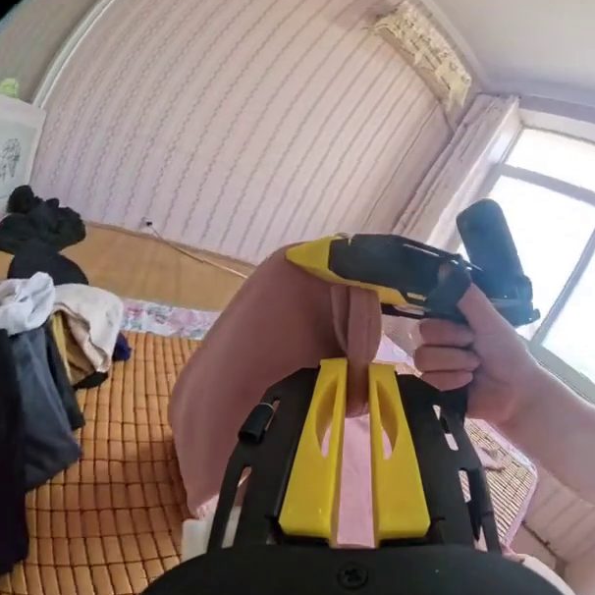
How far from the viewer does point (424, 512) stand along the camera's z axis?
0.156 ft

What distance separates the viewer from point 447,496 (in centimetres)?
5.0

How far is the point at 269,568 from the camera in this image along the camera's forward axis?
3.8 cm

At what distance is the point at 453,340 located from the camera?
0.155 meters

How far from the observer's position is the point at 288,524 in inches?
2.04

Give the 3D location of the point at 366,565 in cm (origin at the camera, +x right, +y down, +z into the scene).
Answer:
(1.0, 5.1, 3.5)

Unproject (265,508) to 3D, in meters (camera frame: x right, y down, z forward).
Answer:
(-0.011, 0.052, 0.057)

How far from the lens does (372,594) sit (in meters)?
0.029

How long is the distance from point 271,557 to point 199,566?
1.7 cm

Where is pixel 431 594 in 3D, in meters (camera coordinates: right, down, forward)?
(0.021, 0.053, 0.026)

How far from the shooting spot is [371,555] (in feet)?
0.122

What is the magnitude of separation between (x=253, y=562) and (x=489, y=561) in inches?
1.98

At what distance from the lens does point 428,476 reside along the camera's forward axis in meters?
0.057

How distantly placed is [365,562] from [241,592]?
0.087 ft

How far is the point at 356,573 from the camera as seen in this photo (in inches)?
1.40
